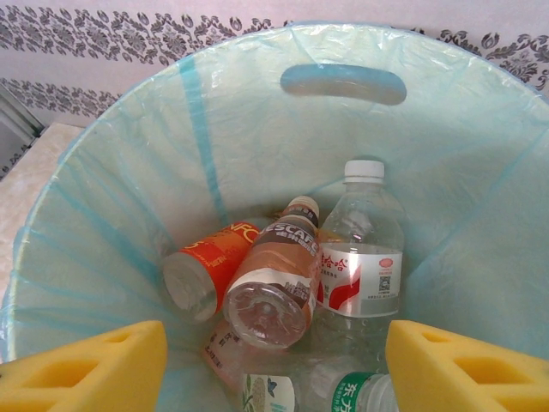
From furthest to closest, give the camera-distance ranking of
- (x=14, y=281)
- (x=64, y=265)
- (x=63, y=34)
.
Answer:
(x=63, y=34)
(x=64, y=265)
(x=14, y=281)

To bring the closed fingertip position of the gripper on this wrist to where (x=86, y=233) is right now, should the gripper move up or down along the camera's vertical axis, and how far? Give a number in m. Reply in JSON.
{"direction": "up", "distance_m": 0.022}

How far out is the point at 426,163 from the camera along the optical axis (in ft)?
0.80

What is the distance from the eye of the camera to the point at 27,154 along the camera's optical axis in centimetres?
64.8

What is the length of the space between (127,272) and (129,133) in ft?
0.30

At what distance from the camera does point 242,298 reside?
20.9cm

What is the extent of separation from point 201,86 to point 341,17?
164 millimetres

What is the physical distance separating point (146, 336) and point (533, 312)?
156 millimetres

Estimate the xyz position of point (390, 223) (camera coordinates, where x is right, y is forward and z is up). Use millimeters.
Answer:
(97, 281, -12)

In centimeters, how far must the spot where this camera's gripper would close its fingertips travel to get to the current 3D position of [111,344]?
4.2

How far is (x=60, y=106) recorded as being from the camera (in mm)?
622

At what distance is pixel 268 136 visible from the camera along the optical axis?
11.03 inches

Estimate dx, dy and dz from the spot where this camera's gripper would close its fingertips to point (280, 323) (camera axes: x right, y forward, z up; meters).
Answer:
(0.003, 0.118, -0.036)

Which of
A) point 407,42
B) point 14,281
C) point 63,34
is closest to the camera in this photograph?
point 14,281

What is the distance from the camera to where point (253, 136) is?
0.28 meters

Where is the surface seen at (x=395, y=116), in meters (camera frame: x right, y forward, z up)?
(0.087, 0.241, 0.067)

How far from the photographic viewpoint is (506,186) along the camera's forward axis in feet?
0.58

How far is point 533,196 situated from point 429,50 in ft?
0.32

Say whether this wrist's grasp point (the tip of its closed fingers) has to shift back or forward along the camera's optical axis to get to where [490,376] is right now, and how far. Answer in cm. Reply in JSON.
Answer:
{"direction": "back", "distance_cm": 2.2}

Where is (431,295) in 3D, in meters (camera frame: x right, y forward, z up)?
(0.112, 0.240, -0.061)

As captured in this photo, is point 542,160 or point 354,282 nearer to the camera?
point 542,160

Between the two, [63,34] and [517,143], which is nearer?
[517,143]

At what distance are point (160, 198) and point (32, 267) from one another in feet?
0.34

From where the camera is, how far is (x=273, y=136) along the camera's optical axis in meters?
0.28

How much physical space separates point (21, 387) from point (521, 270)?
19.1cm

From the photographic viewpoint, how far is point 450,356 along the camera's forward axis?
7.0 cm

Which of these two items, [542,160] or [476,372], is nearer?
[476,372]
